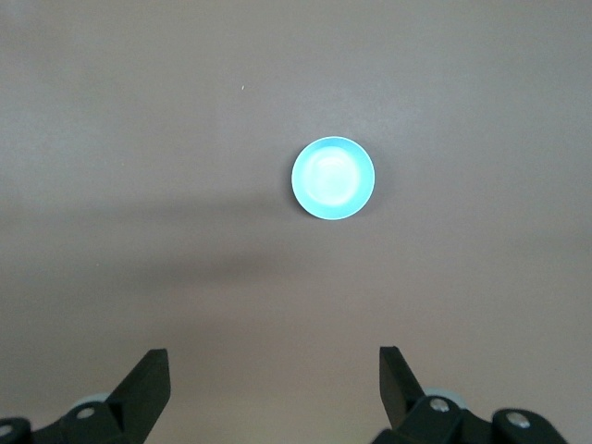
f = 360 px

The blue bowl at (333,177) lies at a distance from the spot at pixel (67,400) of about 614 mm.
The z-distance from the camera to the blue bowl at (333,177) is 554 mm.
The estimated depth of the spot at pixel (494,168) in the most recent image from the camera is 552 mm.
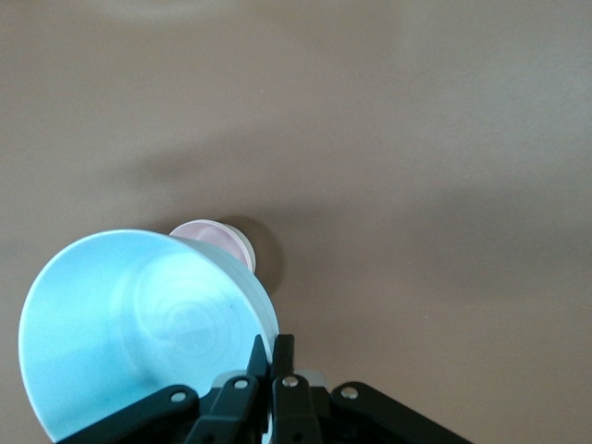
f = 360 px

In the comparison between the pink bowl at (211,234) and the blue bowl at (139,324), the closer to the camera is the blue bowl.
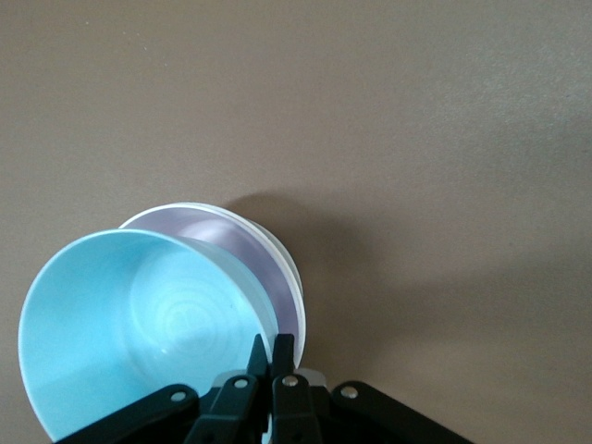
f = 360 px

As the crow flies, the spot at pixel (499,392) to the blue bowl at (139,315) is 204 mm.
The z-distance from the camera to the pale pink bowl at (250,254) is 196 mm.
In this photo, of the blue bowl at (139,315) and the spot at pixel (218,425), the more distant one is the blue bowl at (139,315).
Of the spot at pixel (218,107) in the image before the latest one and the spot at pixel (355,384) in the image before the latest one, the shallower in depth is the spot at pixel (355,384) in the image before the latest one.
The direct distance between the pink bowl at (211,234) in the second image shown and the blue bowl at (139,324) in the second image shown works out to 224 mm.
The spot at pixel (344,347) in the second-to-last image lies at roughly 455 mm from the camera.
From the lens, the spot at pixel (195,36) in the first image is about 521 mm away.
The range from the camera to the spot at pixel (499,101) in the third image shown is 186 mm.
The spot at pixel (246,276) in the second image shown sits 161 mm from the camera.
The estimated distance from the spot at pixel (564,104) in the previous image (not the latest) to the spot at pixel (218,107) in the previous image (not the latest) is 380 mm.
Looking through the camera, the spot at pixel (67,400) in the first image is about 635 mm away.
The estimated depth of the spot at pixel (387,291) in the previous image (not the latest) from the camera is 431 mm.
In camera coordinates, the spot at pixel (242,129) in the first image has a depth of 545 mm.
